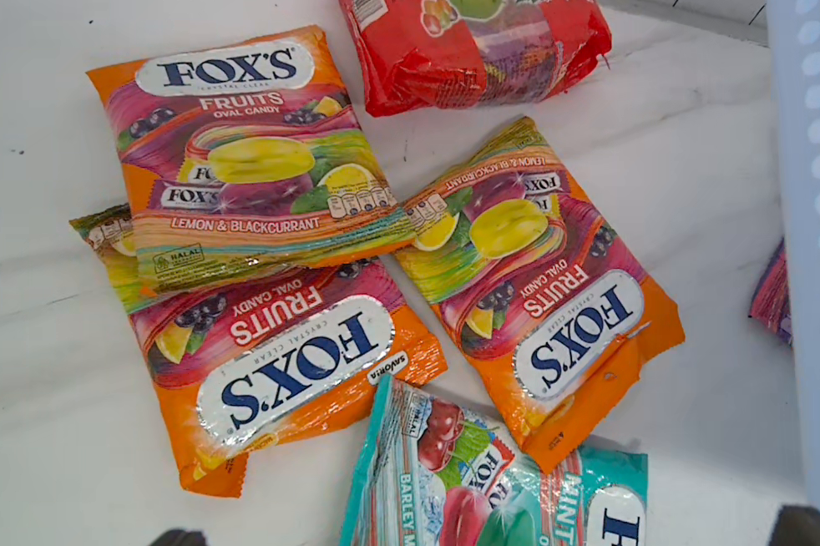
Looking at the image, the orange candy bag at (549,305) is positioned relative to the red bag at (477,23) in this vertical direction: down.
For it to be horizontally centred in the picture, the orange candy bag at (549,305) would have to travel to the left.
